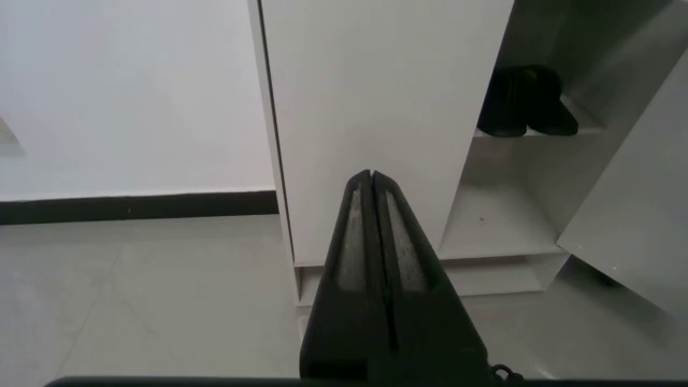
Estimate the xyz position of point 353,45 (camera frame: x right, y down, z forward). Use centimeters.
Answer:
(1.2, -17.2, 39.8)

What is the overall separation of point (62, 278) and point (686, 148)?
1238 millimetres

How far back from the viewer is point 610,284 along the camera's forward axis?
85.0 cm

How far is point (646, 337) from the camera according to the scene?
0.768 metres

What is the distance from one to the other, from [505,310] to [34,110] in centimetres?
113.0

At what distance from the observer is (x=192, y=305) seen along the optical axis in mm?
790

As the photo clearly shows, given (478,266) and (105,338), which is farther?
(478,266)

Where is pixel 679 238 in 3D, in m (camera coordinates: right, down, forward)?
(0.535, 0.066, 0.552)

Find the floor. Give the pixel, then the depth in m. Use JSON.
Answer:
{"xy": [140, 302], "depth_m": 0.795}

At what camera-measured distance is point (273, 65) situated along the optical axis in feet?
1.320

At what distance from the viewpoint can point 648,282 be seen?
24.23 inches

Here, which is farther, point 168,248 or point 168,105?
point 168,248

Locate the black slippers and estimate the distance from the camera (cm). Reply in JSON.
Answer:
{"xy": [527, 101], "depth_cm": 64.8}

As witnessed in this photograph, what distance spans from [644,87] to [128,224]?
1146mm

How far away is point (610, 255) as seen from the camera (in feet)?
2.124

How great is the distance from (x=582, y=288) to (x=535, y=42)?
590 millimetres

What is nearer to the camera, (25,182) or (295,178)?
(295,178)

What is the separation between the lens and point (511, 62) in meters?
0.763

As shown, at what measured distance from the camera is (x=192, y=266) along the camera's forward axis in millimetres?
861
